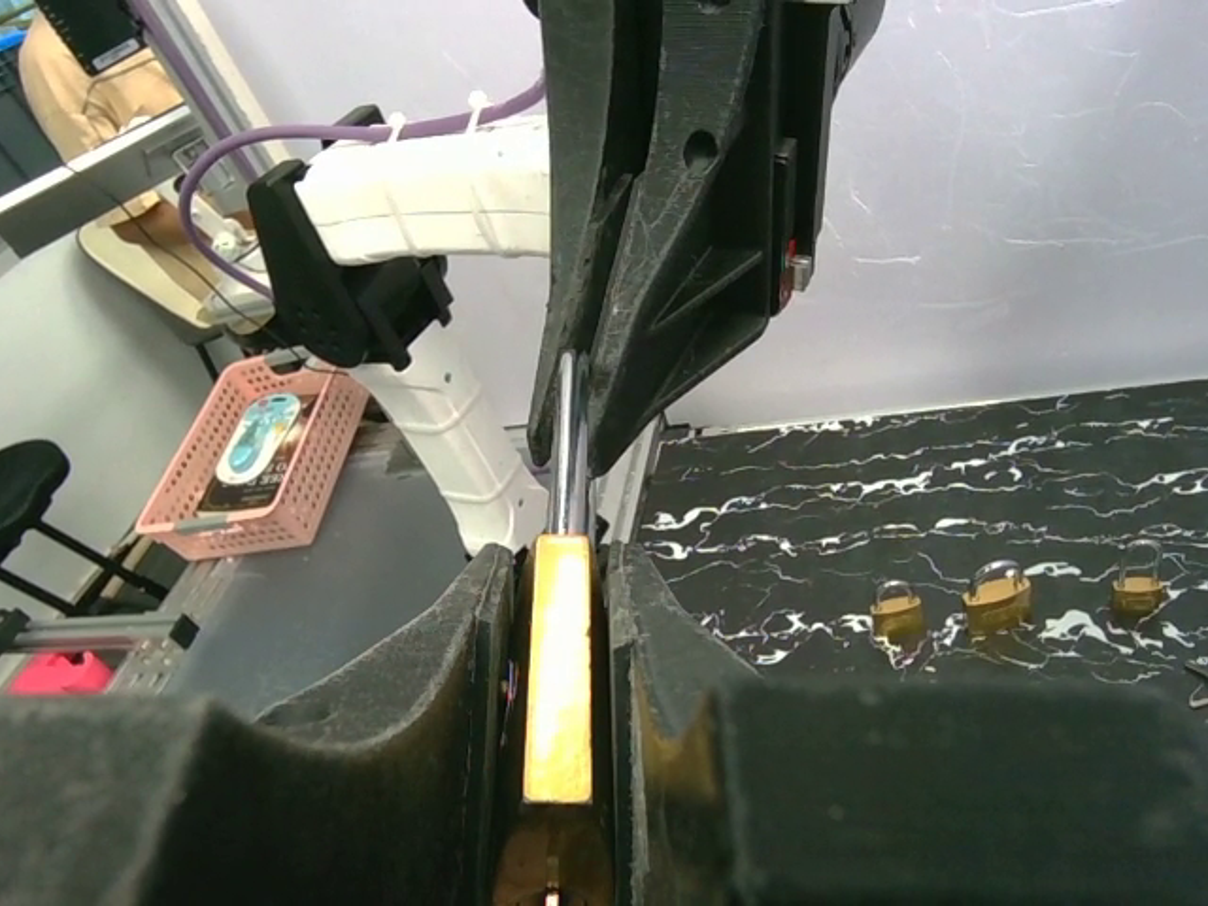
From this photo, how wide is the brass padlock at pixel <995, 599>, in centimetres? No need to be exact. 5
